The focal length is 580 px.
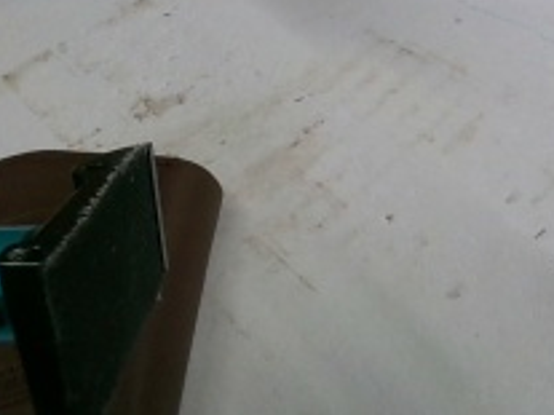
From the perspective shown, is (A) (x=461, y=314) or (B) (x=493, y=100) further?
(B) (x=493, y=100)

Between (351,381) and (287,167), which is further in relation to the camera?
(287,167)

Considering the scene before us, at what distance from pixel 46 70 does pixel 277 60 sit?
10.1cm

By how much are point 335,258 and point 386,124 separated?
0.06 meters

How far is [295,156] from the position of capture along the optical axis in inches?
7.91

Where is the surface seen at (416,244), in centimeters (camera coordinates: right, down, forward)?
(4.2, 1.1, 17.1)

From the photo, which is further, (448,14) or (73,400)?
(448,14)

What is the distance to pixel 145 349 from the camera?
5.69 inches

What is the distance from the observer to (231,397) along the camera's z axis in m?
0.15

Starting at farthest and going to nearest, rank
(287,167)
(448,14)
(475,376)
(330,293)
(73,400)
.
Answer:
(448,14) > (287,167) > (330,293) > (475,376) > (73,400)

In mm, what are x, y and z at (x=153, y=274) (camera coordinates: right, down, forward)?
(-22, 12, 108)

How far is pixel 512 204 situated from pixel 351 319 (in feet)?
0.20

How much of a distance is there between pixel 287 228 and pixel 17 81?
0.15 m

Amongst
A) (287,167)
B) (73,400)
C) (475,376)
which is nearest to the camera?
(73,400)

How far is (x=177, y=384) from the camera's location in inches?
5.82

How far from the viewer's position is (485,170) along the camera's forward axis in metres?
0.18

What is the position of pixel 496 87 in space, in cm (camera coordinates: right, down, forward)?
(7.9, -4.3, 20.5)

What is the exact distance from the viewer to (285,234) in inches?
7.16

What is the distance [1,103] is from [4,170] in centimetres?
7.1

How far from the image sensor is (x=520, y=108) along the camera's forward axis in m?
0.20

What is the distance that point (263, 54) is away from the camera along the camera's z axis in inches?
9.38

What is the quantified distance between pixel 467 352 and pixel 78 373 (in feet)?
0.34

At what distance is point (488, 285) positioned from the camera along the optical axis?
0.16 meters
